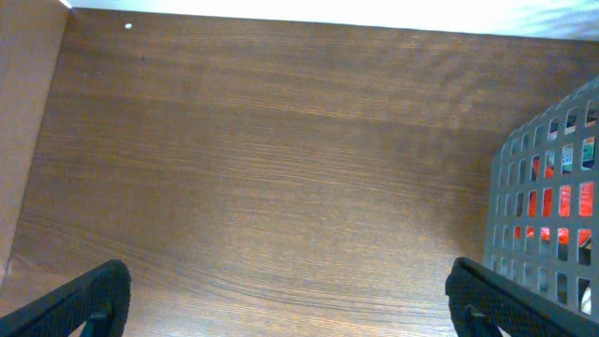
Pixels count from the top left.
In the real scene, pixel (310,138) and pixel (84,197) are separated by 35.2 cm, point to point.
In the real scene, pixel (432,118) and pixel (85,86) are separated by 54.1 cm, point to point.
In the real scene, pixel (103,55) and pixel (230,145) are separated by 26.7 cm, point to point.
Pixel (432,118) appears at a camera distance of 43.4 cm.
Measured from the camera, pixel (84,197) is 45.6 cm away.
